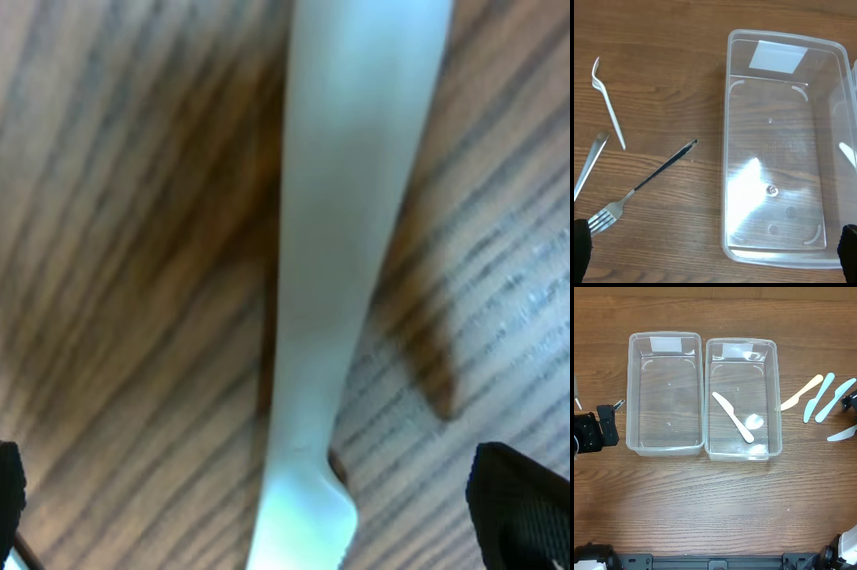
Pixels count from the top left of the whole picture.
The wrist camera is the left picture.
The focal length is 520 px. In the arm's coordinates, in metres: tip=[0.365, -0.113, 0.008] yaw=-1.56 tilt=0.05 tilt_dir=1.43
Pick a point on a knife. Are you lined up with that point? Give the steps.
Knife: at (346, 238)
Going straight down, the gripper lands at: (241, 416)
Error right in the picture ≈ 0.018 m
Error up in the picture ≈ 0.041 m
Picture right, in the arm's axes = (cos(yaw), sin(yaw)) = (cos(-1.56), sin(-1.56)) = (0.011, -1.000)
Picture up, in the arm's axes = (-sin(yaw), cos(yaw)) = (1.000, 0.011)
Move = error right * picture right + error up * picture up = 0.018 * (0.011, -1.000) + 0.041 * (1.000, 0.011) = (0.041, -0.018) m
Goal = tip + move = (0.365, -0.113) + (0.041, -0.018) = (0.406, -0.131) m
Distance to move = sqrt(0.041^2 + (-0.018)^2) = 0.045 m
Lined up (within 0.02 m)? 0.045 >= 0.02, so no
